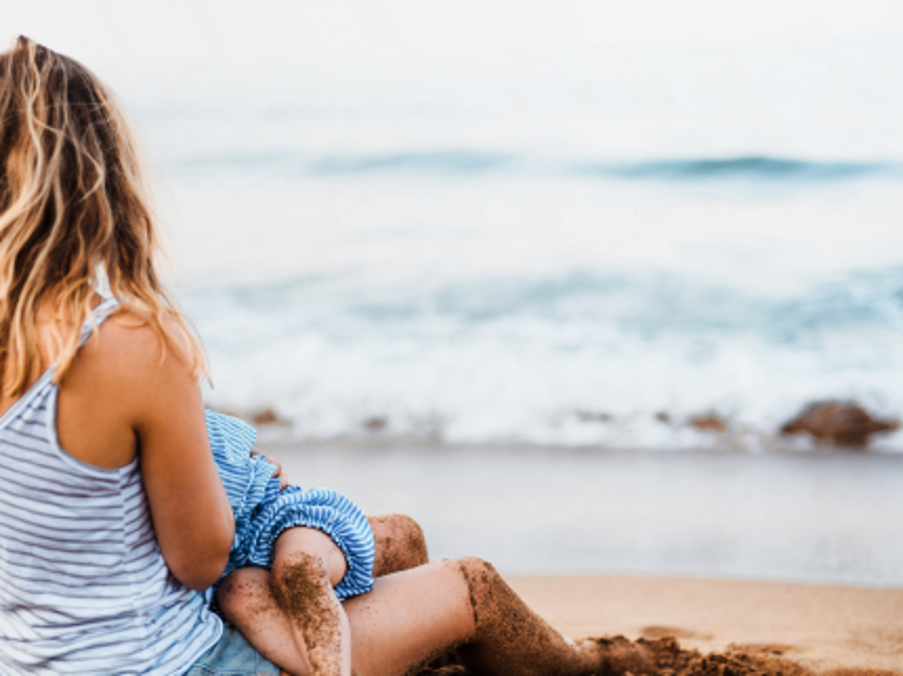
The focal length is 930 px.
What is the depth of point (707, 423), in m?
6.551
